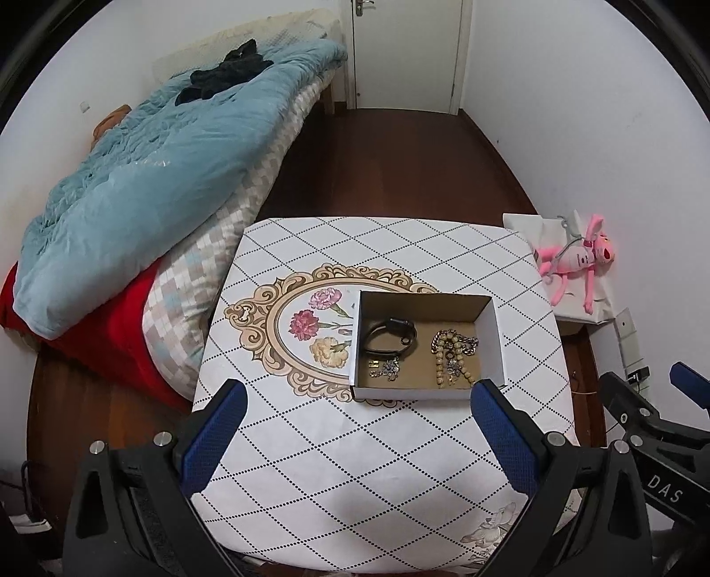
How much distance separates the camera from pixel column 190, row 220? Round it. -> I'd say 44 centimetres.
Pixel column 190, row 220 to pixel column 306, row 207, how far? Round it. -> 84 centimetres or so.
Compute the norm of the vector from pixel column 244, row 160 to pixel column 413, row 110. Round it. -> 207 centimetres
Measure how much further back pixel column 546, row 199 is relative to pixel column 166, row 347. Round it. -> It's 60 centimetres deeper.
